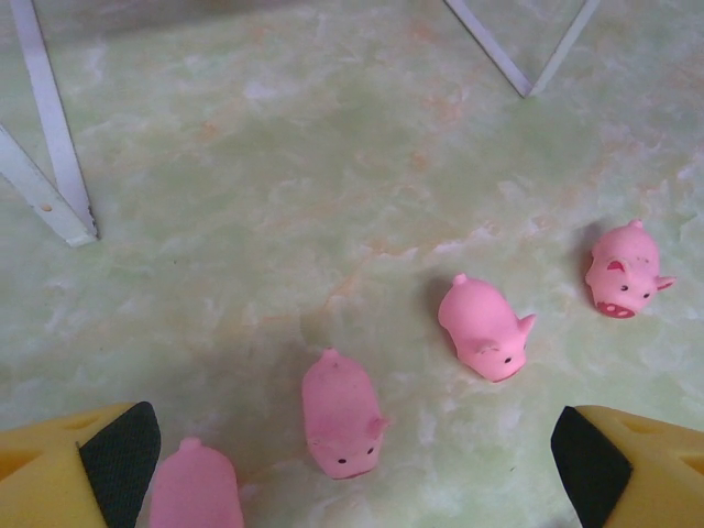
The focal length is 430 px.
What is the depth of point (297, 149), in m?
0.248
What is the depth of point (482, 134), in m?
0.270
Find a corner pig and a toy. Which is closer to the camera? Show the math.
Corner pig: pixel (345, 424), depth ≈ 16.2 cm
Toy: pixel (485, 329), depth ≈ 18.6 cm
Compare the depths: 16.2 < 18.6
Answer: corner pig
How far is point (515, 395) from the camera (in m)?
0.200
